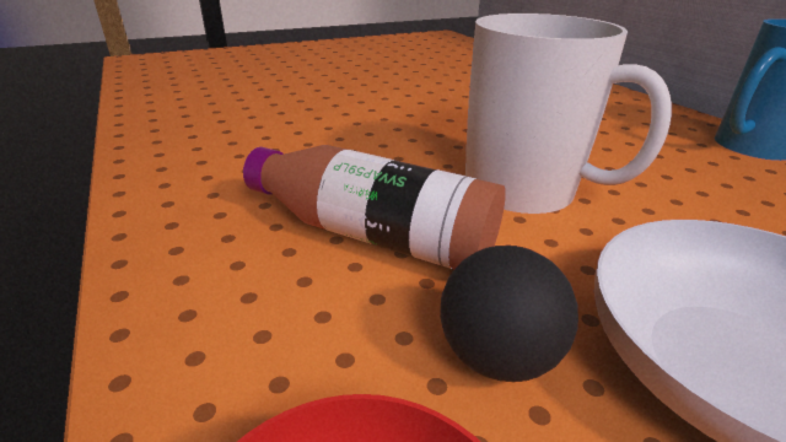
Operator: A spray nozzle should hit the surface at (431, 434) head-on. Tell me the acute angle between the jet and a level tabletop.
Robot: approx. 10°
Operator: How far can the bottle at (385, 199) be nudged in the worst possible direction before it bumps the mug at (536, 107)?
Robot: approx. 4.2 cm
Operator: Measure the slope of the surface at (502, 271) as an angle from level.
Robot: approx. 20°
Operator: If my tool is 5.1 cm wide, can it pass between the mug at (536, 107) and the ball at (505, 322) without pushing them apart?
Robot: yes
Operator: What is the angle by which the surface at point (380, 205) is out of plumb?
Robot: approx. 28°
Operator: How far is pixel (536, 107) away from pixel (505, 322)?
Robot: approx. 15.7 cm
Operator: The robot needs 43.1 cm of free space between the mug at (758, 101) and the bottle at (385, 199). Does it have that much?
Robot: no
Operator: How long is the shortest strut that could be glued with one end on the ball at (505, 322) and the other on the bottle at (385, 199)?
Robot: approx. 1.4 cm
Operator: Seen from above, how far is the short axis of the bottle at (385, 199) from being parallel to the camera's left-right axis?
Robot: approx. 64°
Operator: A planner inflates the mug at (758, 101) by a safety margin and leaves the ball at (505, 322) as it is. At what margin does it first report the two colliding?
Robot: approx. 29.2 cm
